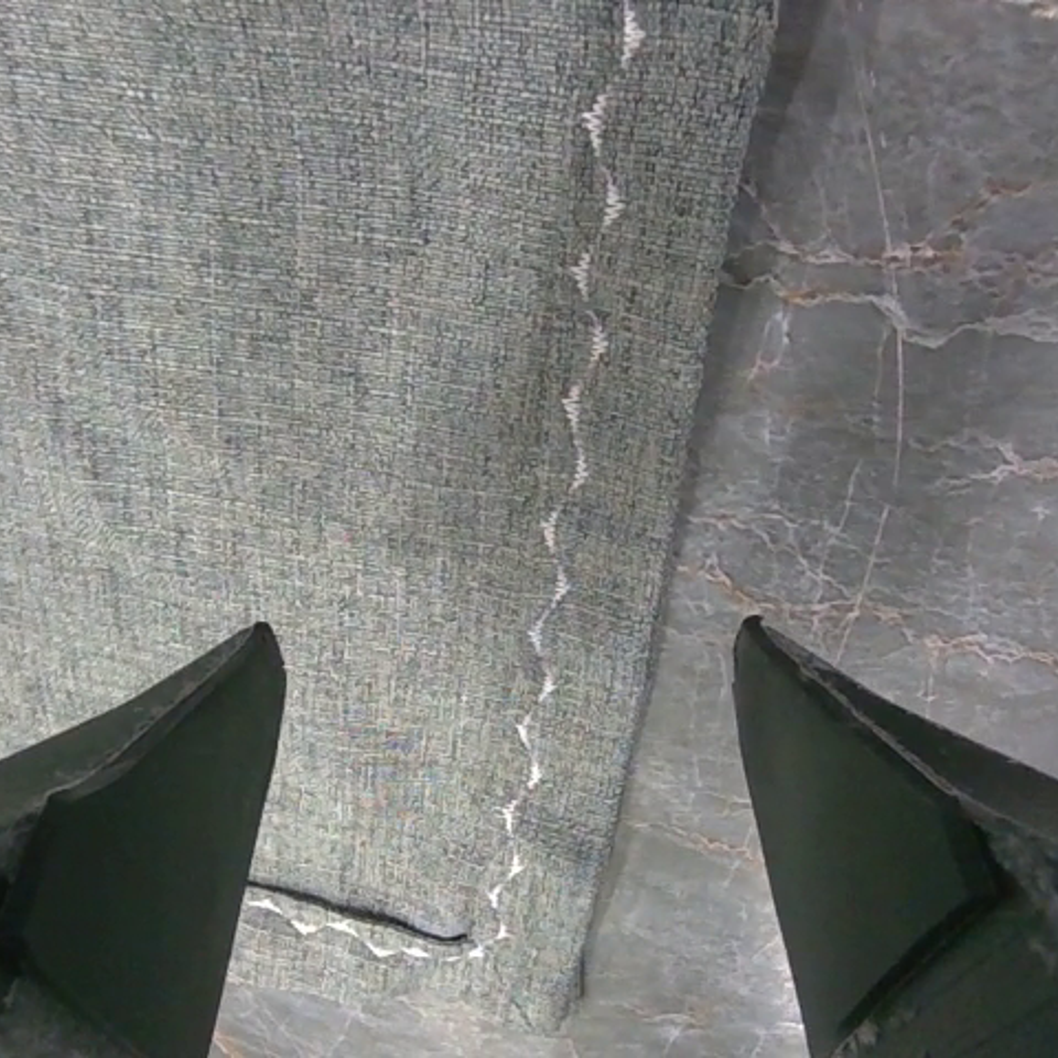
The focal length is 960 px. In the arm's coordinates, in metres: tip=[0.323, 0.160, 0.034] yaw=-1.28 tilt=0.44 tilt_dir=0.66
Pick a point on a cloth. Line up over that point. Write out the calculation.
Cloth: pixel (146, 320)
Spot straight below the gripper: (532, 555)
Error right in the picture ≈ -0.067 m
Error up in the picture ≈ 0.041 m
Picture right, in the arm's axes = (cos(yaw), sin(yaw)) = (cos(-1.28), sin(-1.28)) = (0.287, -0.958)
Picture up, in the arm's axes = (-sin(yaw), cos(yaw)) = (0.958, 0.287)
Move = error right * picture right + error up * picture up = -0.067 * (0.287, -0.958) + 0.041 * (0.958, 0.287) = (0.020, 0.076) m
Target = tip + move = (0.323, 0.160) + (0.020, 0.076) = (0.343, 0.236) m
Length of the move = sqrt(0.020^2 + 0.076^2) = 0.079 m
Lined up before the move (within 0.02 m)? 0.079 >= 0.02, so no
